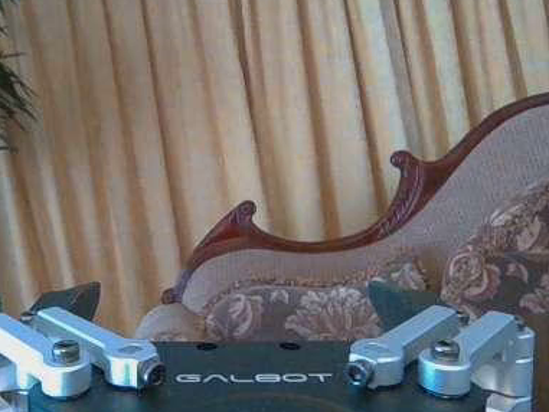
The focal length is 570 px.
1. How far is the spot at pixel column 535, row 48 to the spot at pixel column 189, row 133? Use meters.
1.556 meters
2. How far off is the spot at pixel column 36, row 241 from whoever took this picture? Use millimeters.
2461 millimeters
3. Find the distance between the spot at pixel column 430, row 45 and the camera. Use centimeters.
252.4 centimeters
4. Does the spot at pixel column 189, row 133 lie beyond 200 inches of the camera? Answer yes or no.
No
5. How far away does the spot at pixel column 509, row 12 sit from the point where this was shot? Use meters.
2.547 meters
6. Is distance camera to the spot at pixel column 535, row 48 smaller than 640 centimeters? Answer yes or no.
Yes
